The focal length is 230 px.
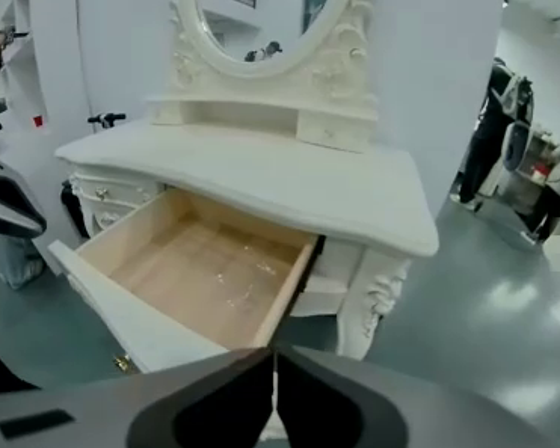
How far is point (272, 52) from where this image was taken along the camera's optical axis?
22.24 inches

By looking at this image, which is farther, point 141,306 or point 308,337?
point 308,337

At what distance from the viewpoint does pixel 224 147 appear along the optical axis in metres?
0.477

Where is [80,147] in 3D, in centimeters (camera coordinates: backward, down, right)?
(-51.6, -22.7, -57.1)

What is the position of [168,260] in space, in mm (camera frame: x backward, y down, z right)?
(-383, 64, -202)

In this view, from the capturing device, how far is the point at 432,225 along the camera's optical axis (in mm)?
276

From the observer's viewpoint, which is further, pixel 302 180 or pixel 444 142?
pixel 444 142

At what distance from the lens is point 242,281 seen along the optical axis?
0.358m

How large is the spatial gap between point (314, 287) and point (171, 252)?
26.9 cm

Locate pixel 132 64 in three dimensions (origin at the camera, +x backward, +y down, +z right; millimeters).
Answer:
(-737, -668, -608)

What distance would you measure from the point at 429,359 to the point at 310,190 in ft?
3.353

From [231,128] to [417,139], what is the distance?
0.520 metres

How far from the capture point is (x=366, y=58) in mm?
469

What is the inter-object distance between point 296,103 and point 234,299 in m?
0.450

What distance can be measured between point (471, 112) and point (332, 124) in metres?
0.401

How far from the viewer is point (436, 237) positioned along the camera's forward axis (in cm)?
25.4

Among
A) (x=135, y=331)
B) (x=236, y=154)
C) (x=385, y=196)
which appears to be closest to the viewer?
(x=135, y=331)

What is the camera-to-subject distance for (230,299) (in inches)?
12.92

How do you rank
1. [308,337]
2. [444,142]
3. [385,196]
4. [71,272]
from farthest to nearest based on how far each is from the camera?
[308,337] → [444,142] → [385,196] → [71,272]

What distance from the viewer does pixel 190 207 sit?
491 millimetres

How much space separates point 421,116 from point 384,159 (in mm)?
200

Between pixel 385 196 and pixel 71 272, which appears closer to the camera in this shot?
pixel 71 272

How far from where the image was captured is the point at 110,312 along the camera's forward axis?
191mm
